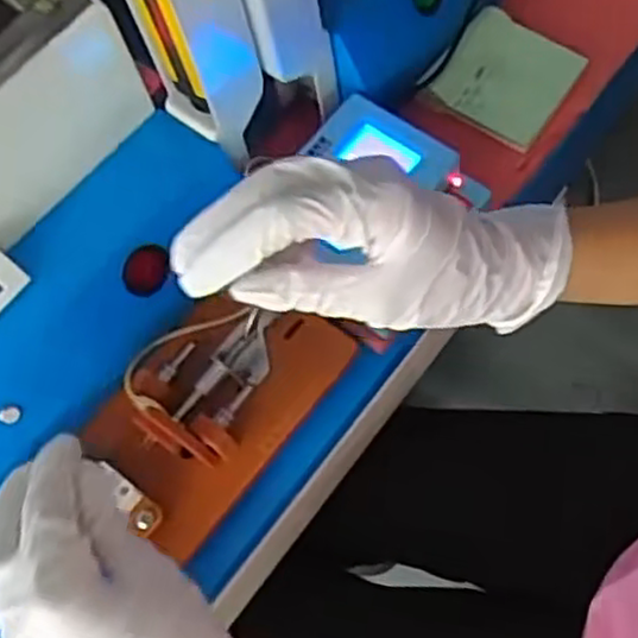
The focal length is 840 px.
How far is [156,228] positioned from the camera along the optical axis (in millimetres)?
437

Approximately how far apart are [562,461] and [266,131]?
30.5 cm

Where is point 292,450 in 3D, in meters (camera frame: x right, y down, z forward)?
(-0.013, 0.071, 0.450)

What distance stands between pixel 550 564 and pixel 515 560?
2.6 centimetres

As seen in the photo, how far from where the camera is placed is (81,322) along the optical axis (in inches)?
16.89

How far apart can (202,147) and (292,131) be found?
11.6 cm

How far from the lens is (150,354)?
44.2 cm

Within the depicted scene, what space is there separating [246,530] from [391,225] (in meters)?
0.20

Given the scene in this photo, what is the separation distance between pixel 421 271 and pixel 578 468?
1.030 ft

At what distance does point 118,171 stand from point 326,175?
0.538 ft

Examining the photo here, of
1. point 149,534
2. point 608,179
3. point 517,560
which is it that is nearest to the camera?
point 149,534

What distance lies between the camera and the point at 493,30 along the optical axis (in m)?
0.52

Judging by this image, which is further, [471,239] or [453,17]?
[453,17]

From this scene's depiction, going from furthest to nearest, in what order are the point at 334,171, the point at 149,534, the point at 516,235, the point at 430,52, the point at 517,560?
the point at 517,560
the point at 430,52
the point at 149,534
the point at 516,235
the point at 334,171

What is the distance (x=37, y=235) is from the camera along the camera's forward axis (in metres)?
0.43

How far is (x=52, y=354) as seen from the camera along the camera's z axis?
424 mm

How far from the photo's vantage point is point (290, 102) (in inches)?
20.85

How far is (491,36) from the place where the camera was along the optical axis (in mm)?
521

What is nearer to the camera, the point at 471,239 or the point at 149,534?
the point at 471,239

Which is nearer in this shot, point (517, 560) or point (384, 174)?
point (384, 174)

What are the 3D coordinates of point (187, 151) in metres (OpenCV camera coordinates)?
(-0.067, -0.087, 0.446)

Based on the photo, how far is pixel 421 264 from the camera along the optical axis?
325 millimetres

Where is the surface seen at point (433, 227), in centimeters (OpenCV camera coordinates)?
(4.5, -3.5, 32.2)
